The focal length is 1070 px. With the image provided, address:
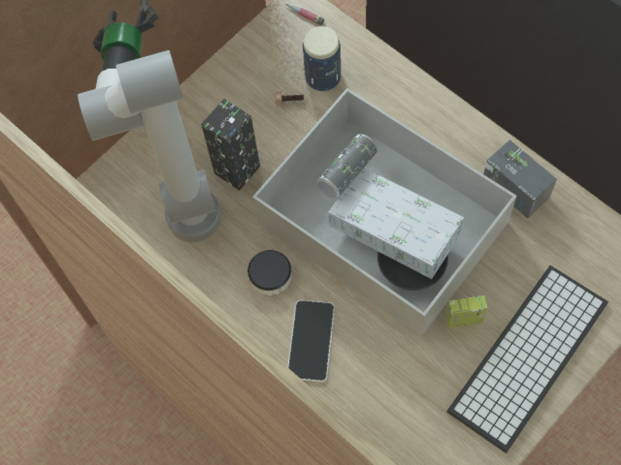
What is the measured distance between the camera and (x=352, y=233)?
6.753 feet

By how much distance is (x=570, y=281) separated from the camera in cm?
204.7

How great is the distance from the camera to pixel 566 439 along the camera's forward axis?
9.449ft

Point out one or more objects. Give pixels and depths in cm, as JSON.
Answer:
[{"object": "can", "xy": [270, 272], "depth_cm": 206.0}]

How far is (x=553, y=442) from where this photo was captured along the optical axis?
9.443 feet

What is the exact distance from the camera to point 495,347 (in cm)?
200.3

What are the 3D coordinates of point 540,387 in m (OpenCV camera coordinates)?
(0.425, 0.285, 1.965)

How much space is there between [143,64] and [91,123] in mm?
144

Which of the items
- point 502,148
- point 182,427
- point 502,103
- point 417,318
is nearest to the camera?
point 417,318

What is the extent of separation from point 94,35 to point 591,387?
1656 millimetres

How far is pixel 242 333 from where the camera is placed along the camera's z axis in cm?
142.5

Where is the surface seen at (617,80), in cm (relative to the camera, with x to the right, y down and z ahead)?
(64.4, -31.9, 223.8)

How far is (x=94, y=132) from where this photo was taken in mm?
1812

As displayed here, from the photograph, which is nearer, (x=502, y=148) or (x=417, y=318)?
(x=417, y=318)

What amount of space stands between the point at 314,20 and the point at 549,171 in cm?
60.4

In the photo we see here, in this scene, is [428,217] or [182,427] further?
[182,427]

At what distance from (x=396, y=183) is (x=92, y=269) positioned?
62.8 cm

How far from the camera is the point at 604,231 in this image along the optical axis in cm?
210.5
